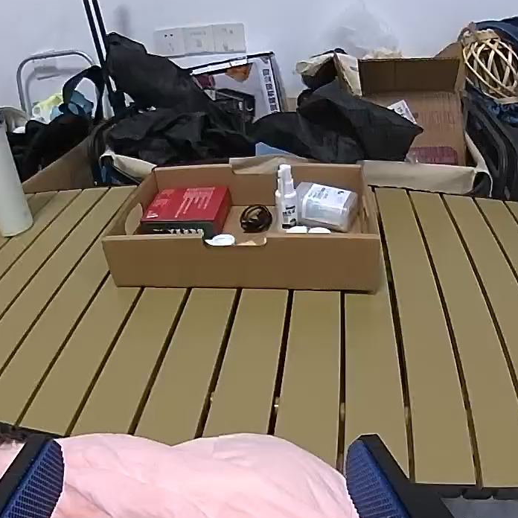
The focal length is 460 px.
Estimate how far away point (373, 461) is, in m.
0.102
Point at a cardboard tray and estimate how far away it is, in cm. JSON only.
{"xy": [280, 261], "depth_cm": 48.3}
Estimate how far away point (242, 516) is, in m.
0.217
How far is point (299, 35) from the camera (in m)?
1.006
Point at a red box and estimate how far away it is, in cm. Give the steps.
Position in the image: (194, 210)
Edge pixels: (144, 212), (228, 212)
Span in the image = 228 − 144 = 84 px
Real span ≈ 11.4 cm
Depth = focal length × real span / span in the image = 460 × 11.4 / 84 = 62.4 cm
